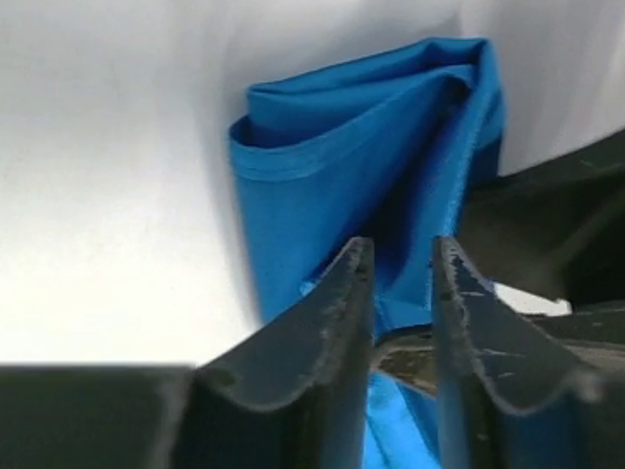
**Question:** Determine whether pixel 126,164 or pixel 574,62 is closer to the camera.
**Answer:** Pixel 126,164.

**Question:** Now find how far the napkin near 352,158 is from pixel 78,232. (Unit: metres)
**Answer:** About 0.072 m.

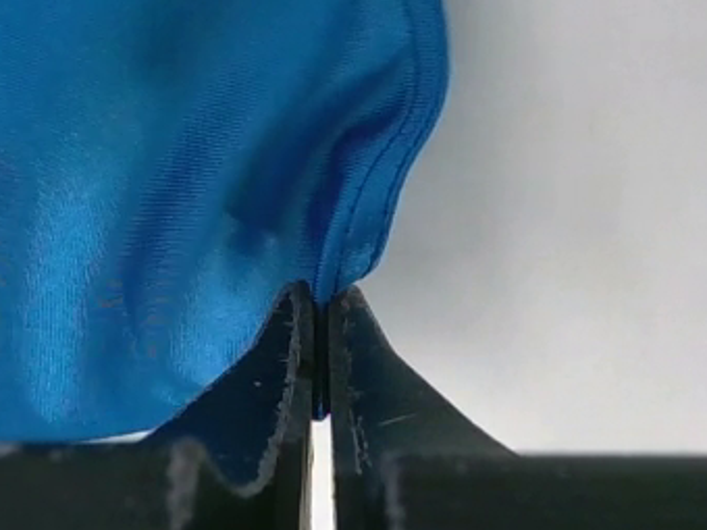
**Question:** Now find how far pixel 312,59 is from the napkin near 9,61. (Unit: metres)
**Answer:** About 0.064 m.

